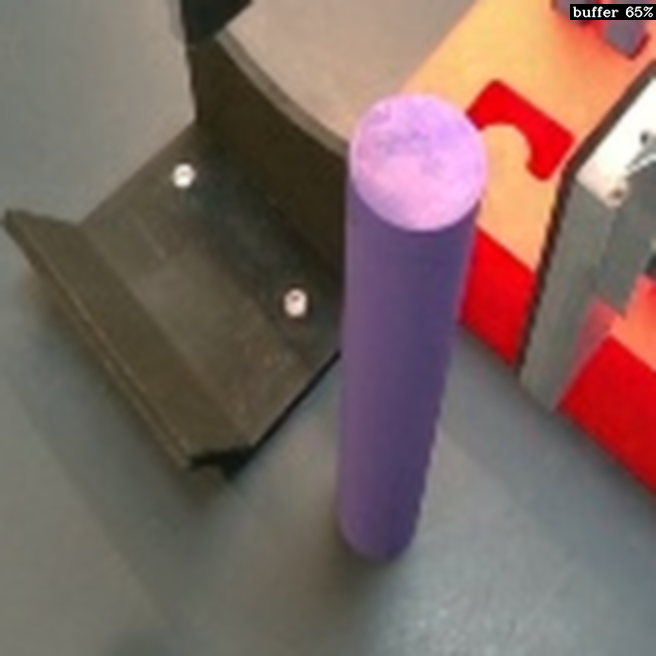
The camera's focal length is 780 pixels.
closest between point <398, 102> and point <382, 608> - point <398, 102>
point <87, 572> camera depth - 29.4 cm
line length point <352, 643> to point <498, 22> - 21.0 cm
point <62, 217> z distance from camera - 36.3 cm
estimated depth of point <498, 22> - 34.8 cm
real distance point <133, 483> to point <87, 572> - 3.1 cm
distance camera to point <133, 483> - 30.9 cm
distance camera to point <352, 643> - 28.4 cm
